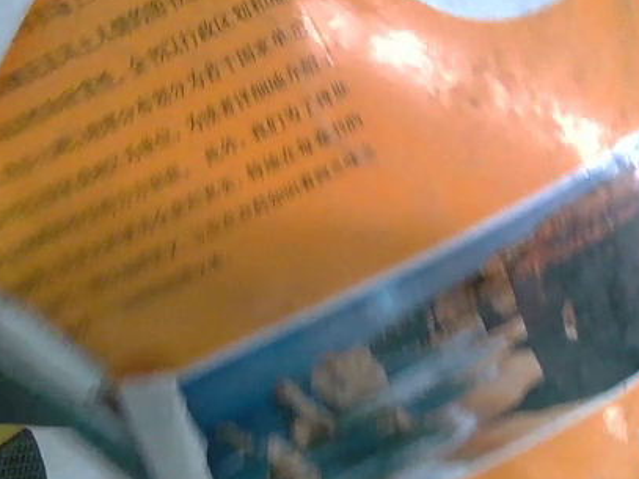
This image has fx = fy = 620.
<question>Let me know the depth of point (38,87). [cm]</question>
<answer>About 8.9 cm.</answer>
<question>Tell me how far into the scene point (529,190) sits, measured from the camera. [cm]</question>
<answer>About 10.9 cm.</answer>
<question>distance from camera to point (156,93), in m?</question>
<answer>About 0.090 m.</answer>
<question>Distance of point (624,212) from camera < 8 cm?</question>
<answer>No.</answer>
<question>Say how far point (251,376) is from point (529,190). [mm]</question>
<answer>About 59 mm.</answer>
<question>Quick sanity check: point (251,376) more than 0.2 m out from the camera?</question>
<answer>No.</answer>
